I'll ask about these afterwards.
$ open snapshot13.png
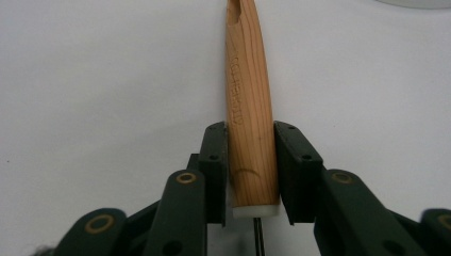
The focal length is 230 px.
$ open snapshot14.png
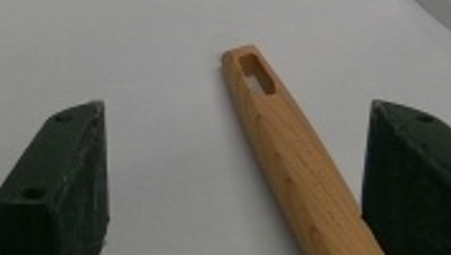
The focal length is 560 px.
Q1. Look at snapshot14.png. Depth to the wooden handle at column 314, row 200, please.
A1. Approx. 0.173 meters

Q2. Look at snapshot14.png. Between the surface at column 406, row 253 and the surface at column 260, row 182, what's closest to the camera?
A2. The surface at column 406, row 253

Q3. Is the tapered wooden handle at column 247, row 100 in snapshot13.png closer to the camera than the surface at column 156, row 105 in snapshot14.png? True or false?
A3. True

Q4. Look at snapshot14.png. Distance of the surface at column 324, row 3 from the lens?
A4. Approx. 0.252 meters

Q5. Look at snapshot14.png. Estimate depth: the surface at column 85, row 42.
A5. Approx. 0.216 meters

